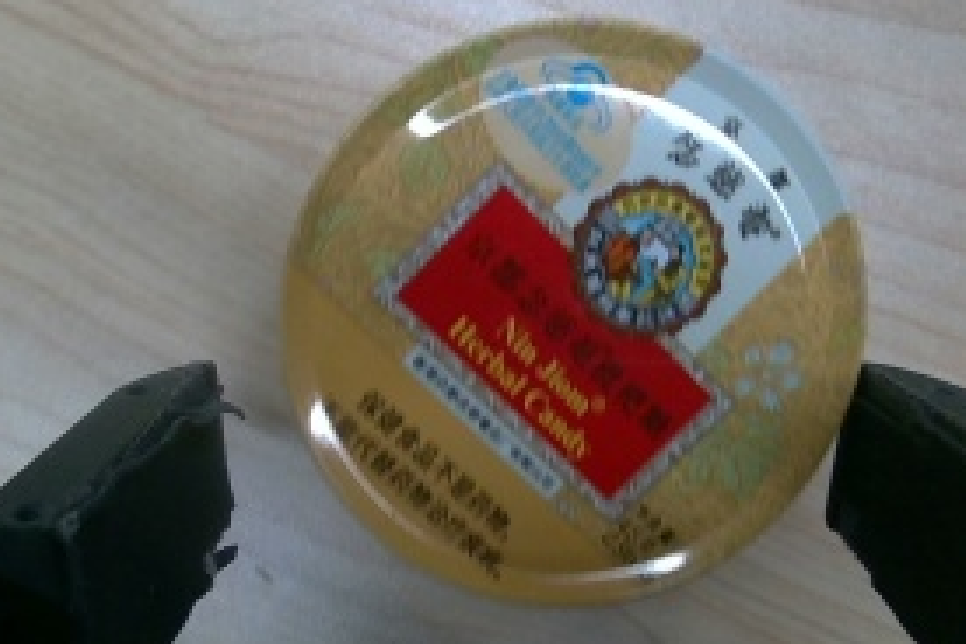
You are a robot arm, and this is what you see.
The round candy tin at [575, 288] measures 63 mm across.
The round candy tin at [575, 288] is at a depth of 87 mm.
